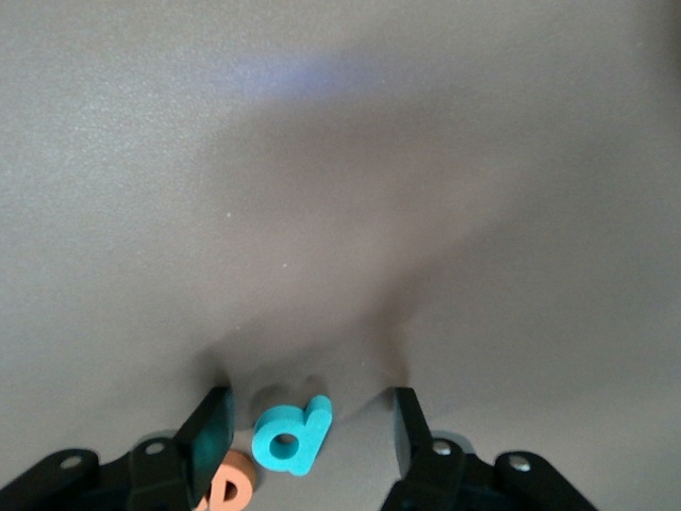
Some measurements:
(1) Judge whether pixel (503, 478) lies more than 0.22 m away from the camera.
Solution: No.
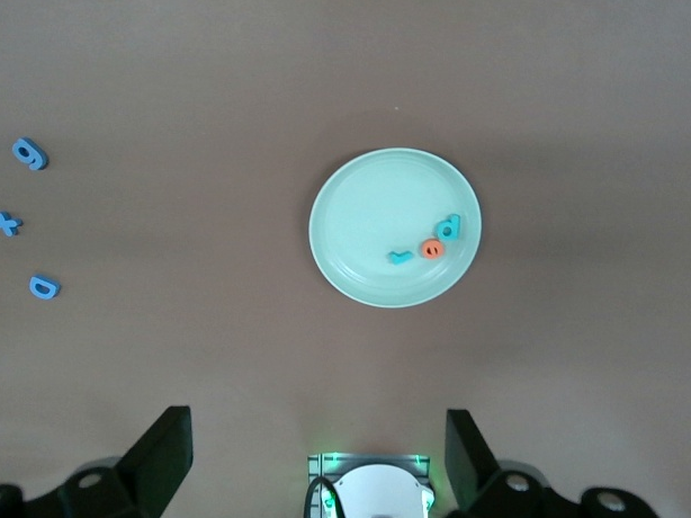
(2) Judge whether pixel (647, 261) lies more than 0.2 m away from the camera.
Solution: Yes.
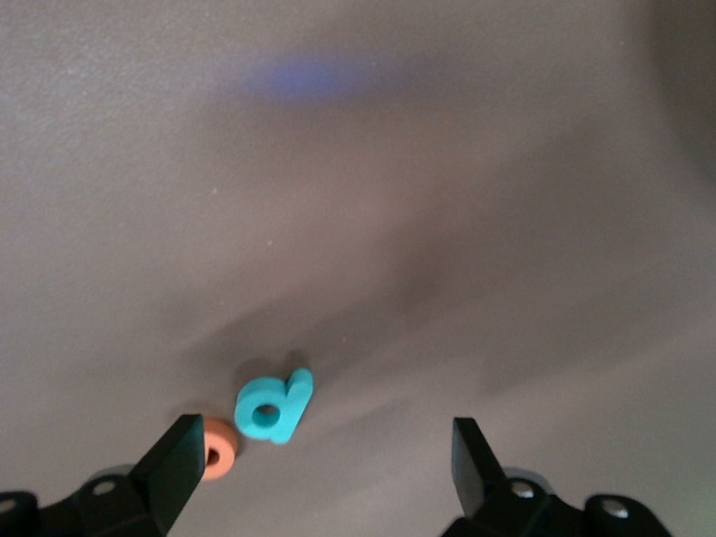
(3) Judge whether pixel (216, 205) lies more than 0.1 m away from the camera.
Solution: Yes.
